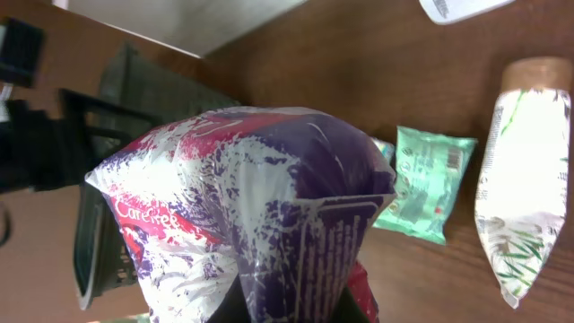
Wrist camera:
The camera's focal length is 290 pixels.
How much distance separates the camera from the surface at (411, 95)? 38 centimetres from the camera.
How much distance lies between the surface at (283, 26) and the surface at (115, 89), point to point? The distance is about 36 centimetres.
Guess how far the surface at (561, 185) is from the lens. The surface at (561, 185) sits about 24 centimetres away.
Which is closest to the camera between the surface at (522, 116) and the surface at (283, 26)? The surface at (522, 116) is closer.
